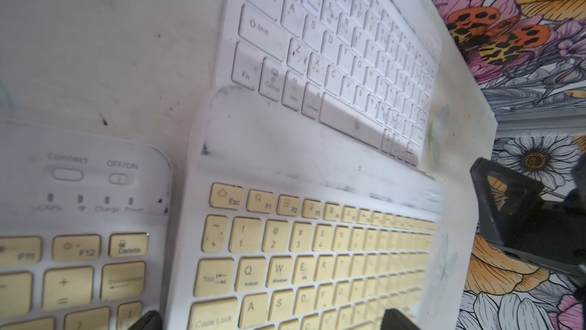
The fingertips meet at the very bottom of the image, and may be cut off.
To line the gripper up with the yellow keypad, it needs to move 1.8 cm to the right.
The fingertips would draw even with the yellow keypad after a forward move of 3.4 cm.
